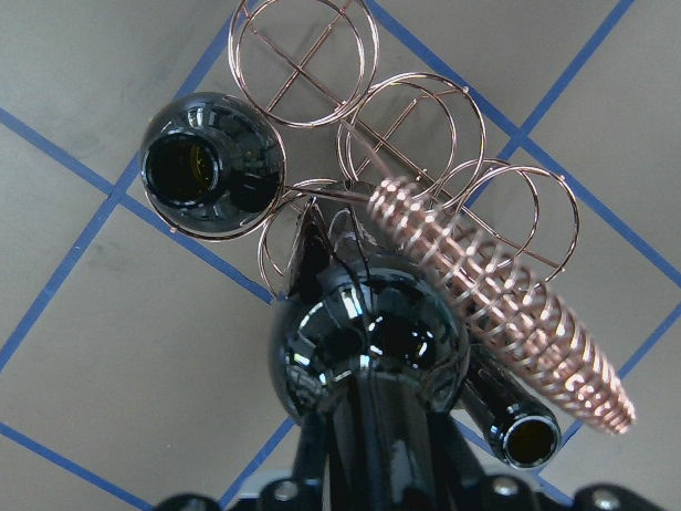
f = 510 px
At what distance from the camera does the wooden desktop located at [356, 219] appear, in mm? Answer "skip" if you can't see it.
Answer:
skip
Estimate the camera's range to the coiled handle located at [503, 311]. (in mm)
Answer "skip" if you can't see it.
Answer:
193
distance camera pixel [80, 303]
(in mm)
Answer:
431
What's the depth of pixel [24, 42] in this frame, in mm?
Answer:
378
